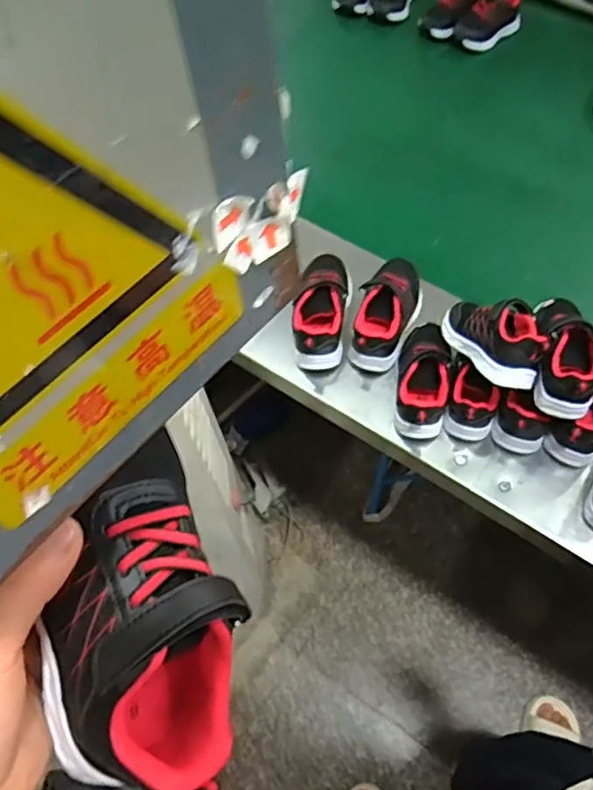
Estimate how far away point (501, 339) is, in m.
0.64
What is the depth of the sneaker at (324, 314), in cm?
77.6
